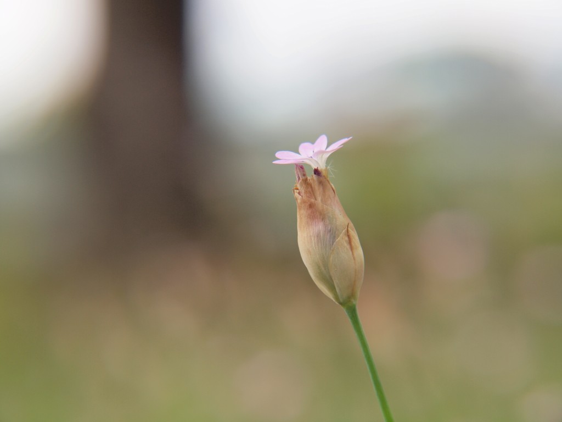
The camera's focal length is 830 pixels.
Give me the depth of the pink flower seen at <310, 153>. (Unit: metres)
=> 0.077 m
distance camera the papery bud husk seen at <327, 238>
(Unit: metres)
=> 0.078 m
Give me the depth of pixel <313, 184>. (Unit: metres)
=> 0.079 m
